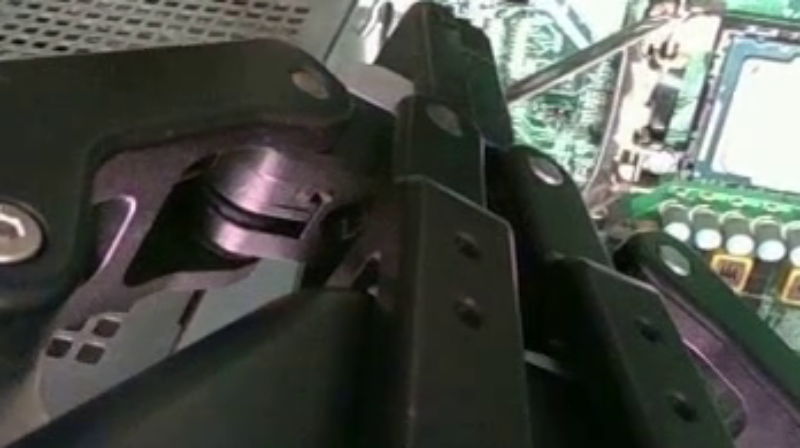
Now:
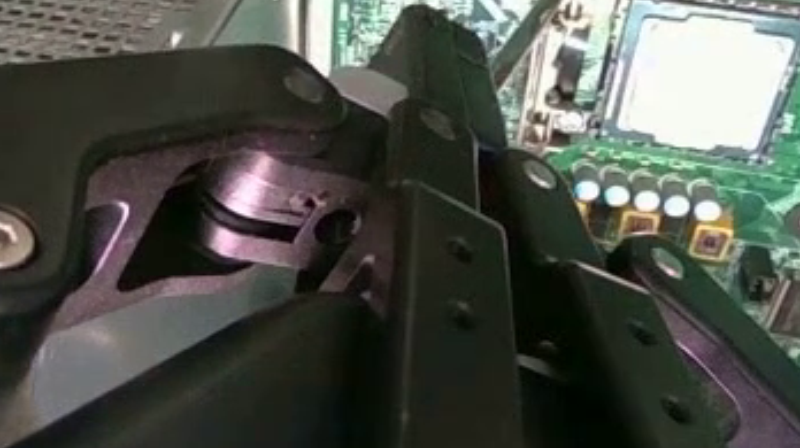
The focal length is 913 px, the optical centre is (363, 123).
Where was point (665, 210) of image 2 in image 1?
[758, 254]
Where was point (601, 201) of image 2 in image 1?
[690, 243]
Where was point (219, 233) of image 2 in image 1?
moved
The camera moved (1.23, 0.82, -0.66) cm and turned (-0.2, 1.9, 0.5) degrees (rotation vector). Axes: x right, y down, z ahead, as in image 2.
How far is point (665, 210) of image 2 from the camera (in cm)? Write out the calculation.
Match in image 1: (758, 254)
Lens distortion: small
With the camera's turn undone = (758, 254) rotated by (0.2, -1.9, -0.5) degrees = (723, 246)
Parallax in x = 723 − 665 = 58 px
Pixels from centre = 723 − 363 = 360 px
Depth = (focal length × move right − pixels from centre × move ahead) / parallax = (913 × 1.23 − 360 × (-0.66)) / 58 = (1122.99 − (-237.6)) / 58 = 1360.59 / 58 = 23.5 cm
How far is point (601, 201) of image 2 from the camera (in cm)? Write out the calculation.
Match in image 1: (690, 243)
Lens distortion: small
With the camera's turn undone = (690, 243) rotated by (0.2, -1.9, -0.5) degrees = (657, 236)
Parallax in x = 657 − 601 = 56 px
Pixels from centre = 657 − 363 = 294 px
Depth = (focal length × move right − pixels from centre × move ahead) / parallax = (913 × 1.23 − 294 × (-0.66)) / 56 = (1122.99 − (-194.04)) / 56 = 1317.03 / 56 = 23.5 cm
